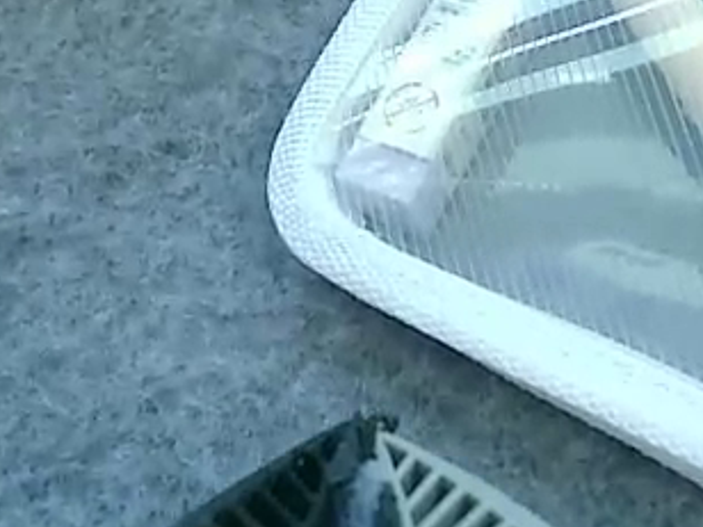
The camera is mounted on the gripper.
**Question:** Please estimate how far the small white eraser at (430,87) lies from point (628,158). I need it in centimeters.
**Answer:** 4.0 cm

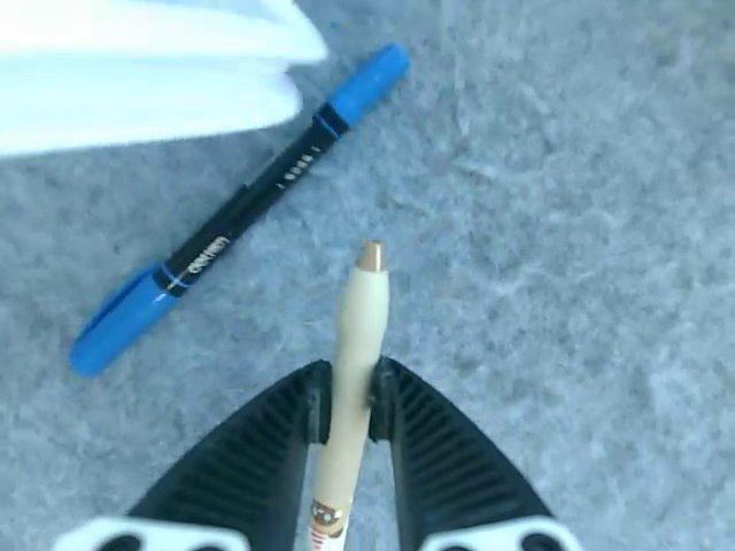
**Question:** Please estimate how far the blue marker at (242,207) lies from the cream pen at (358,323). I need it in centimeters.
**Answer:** 5.9 cm

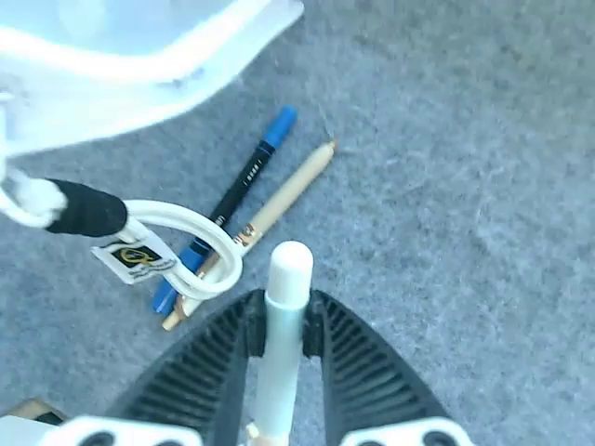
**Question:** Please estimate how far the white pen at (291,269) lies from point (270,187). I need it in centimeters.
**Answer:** 13.5 cm

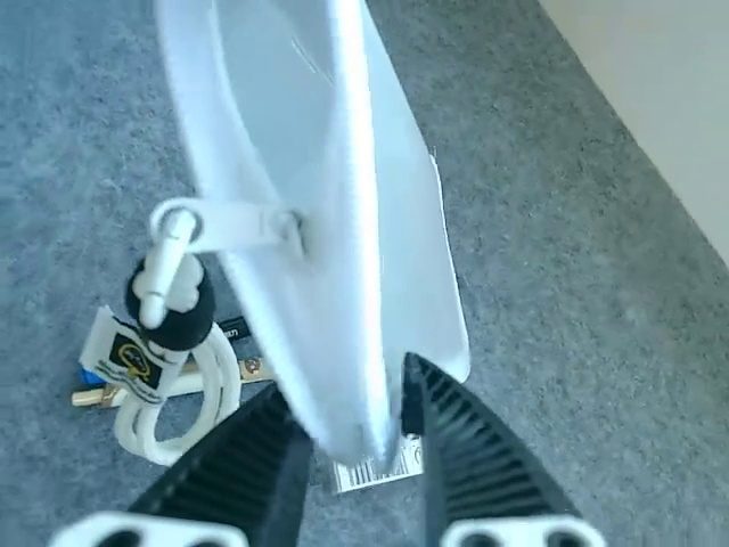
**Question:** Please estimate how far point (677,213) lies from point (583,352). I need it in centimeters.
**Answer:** 17.1 cm

